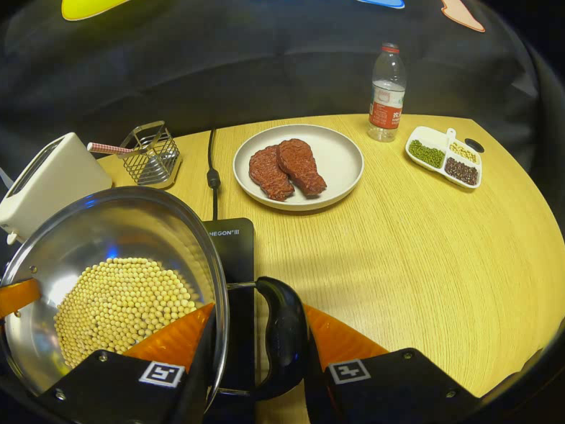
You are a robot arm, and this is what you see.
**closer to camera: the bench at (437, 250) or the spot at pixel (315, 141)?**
The bench at (437, 250).

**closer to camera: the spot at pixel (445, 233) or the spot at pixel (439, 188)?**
The spot at pixel (445, 233).

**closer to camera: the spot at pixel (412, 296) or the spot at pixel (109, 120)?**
The spot at pixel (412, 296).

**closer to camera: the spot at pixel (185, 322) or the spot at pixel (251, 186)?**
The spot at pixel (185, 322).

